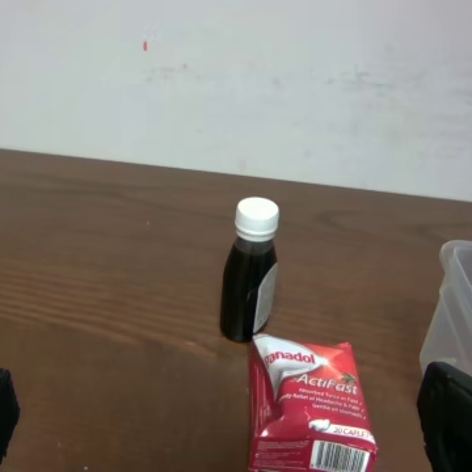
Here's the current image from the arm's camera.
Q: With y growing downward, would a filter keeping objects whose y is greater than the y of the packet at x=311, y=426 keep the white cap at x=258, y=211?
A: no
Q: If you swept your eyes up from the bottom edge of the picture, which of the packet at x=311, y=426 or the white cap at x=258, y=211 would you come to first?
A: the packet
